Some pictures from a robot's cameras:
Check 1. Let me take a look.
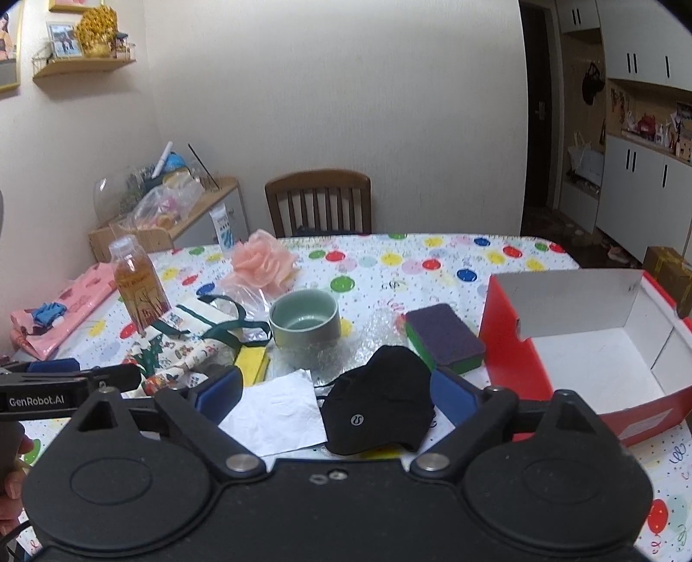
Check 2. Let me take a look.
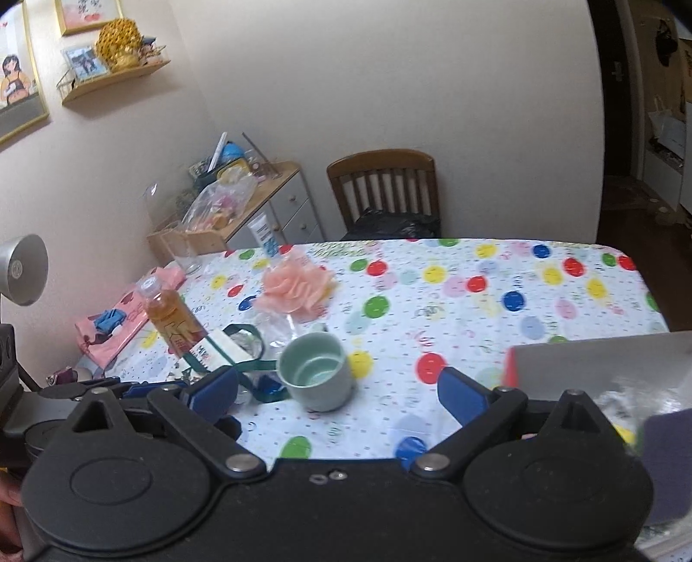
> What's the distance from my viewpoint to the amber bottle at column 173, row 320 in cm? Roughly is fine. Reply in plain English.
I'd say 45 cm.
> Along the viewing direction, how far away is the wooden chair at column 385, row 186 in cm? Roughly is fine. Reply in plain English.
125 cm.
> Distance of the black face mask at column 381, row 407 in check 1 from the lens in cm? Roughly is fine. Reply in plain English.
It's roughly 31 cm from the lens.
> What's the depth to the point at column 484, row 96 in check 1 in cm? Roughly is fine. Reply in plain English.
About 103 cm from the camera.
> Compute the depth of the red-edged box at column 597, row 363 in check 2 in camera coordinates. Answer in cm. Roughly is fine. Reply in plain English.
Its depth is about 25 cm.
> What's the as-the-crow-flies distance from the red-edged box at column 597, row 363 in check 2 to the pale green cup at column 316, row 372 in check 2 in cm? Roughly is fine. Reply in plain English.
Around 35 cm, point to point.
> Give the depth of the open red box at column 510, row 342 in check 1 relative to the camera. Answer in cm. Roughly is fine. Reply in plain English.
Close to 29 cm.
